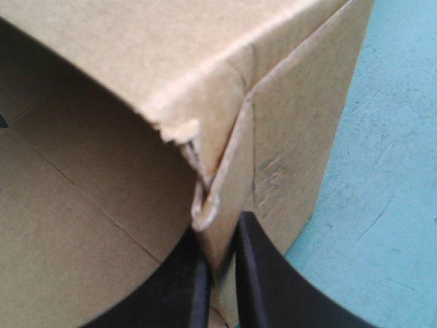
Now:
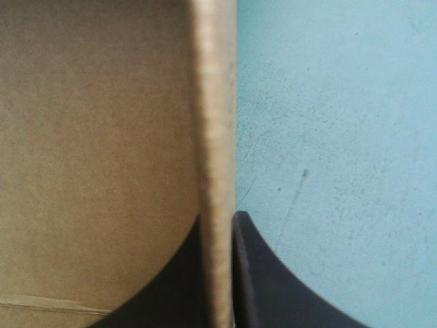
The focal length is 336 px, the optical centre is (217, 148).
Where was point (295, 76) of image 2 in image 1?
out of view
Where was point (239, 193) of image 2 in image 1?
[364, 214]
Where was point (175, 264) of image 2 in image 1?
on the gripper
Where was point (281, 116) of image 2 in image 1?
[433, 115]
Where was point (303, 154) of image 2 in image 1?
out of view
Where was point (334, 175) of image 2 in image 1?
out of view
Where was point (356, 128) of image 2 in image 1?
out of view
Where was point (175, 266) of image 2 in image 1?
on the gripper
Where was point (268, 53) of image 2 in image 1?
[408, 39]
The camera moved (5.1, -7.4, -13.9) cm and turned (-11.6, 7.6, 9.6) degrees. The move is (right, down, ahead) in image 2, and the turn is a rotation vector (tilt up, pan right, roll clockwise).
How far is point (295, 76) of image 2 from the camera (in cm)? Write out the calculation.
Match in image 1: out of view, so can't triangulate
Estimated depth: about 45.6 cm
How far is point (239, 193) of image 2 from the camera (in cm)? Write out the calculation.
Match in image 1: (364, 214)
Lens distortion: small
With the camera's turn undone = (364, 214) rotated by (11.6, -7.6, -9.6) degrees = (315, 124)
Parallax in x = 315 - 239 = 76 px
Pixels from centre = 315 - 217 = 98 px
Depth = (focal length * move right - pixels from centre * move ahead) / parallax = (336 * 5.1 - 98 * (-13.9)) / 76 = (1713.6 - (-1362.2)) / 76 = 3075.8 / 76 = 40.5 cm
